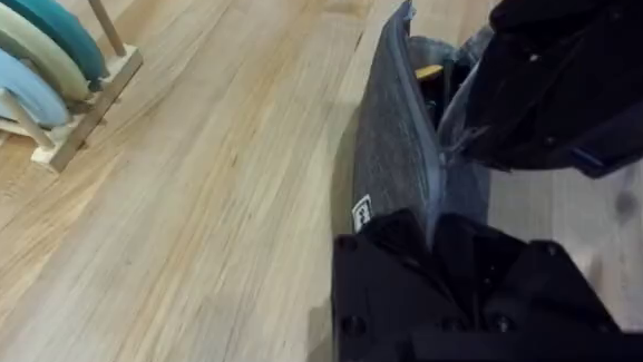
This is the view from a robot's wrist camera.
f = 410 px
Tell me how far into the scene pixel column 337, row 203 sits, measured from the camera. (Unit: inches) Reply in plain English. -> Pixel column 337, row 203 lies at roughly 11.5 inches from the camera.
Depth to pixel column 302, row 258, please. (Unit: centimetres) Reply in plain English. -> Pixel column 302, row 258 lies at roughly 26.9 centimetres from the camera.
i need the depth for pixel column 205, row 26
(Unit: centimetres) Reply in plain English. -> Pixel column 205, row 26 lies at roughly 39.3 centimetres from the camera.
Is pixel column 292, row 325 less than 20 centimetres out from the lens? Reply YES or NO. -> NO
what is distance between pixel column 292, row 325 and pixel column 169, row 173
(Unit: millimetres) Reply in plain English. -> The distance of pixel column 292, row 325 from pixel column 169, row 173 is about 145 millimetres.
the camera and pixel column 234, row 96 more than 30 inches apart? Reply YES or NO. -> NO
